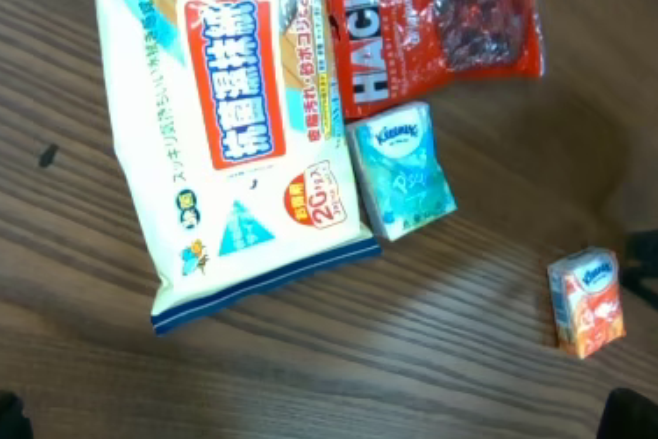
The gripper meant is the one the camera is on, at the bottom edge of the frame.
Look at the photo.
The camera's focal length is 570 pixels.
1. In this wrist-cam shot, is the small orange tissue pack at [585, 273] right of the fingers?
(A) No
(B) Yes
(B) Yes
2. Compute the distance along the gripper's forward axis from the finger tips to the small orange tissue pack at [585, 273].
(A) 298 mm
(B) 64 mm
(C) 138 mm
(A) 298 mm
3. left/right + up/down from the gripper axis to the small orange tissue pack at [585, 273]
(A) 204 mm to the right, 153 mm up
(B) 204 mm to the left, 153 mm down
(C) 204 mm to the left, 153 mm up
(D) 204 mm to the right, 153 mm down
(D) 204 mm to the right, 153 mm down
